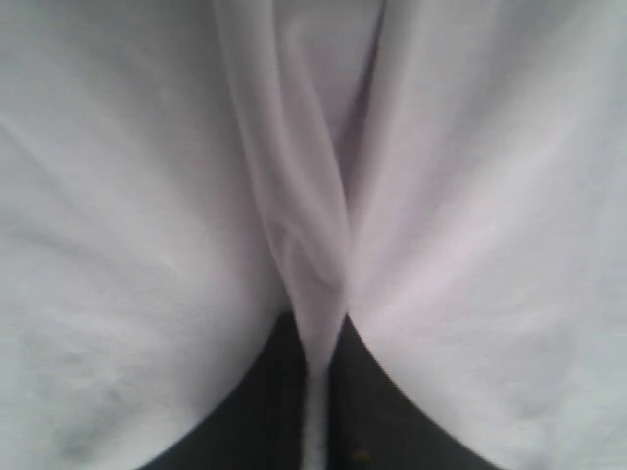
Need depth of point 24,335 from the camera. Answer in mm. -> 123 mm.
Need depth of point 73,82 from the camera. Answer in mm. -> 105 mm.
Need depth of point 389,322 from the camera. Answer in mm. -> 125 mm.
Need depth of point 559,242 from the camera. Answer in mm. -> 118 mm.
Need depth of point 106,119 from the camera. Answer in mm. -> 107 mm.
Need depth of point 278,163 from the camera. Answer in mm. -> 107 mm.
